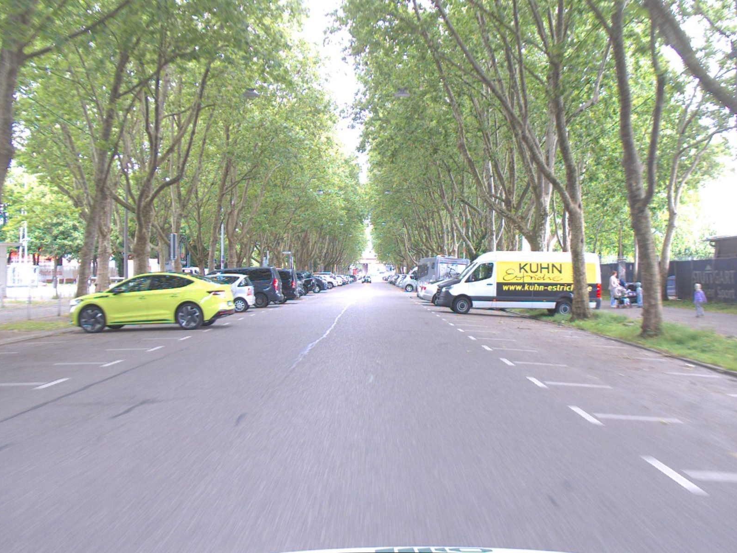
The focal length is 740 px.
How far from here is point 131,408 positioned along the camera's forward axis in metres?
8.91

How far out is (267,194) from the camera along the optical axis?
66146 millimetres

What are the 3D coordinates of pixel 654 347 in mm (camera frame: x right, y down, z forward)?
(6965, 1654, 17865)

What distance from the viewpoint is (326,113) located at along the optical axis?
177ft

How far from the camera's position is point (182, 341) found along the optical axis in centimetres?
1765

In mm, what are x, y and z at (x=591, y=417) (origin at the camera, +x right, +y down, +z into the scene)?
(2442, 1468, 8066)

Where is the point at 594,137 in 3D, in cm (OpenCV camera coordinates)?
(1325, -776, 4305)

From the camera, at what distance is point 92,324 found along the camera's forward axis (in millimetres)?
21416

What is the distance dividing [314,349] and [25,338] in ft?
30.0

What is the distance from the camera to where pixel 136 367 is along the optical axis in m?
12.9

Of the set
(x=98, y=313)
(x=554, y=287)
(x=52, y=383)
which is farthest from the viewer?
(x=554, y=287)

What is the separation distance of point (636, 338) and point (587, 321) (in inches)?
211

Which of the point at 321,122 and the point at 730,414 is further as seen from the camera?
the point at 321,122

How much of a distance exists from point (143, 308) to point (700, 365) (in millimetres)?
14648

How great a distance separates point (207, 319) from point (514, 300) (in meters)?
14.4

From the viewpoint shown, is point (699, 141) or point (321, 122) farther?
point (321, 122)

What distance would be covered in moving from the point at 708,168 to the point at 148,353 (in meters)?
35.5

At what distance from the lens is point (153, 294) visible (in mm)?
21287

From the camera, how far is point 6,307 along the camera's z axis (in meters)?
33.9

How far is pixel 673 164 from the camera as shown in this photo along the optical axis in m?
37.5

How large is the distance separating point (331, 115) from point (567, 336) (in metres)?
36.7

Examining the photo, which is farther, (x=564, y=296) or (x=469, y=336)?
(x=564, y=296)

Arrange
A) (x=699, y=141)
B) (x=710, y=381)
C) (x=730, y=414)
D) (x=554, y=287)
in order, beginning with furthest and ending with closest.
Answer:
(x=699, y=141) > (x=554, y=287) > (x=710, y=381) > (x=730, y=414)
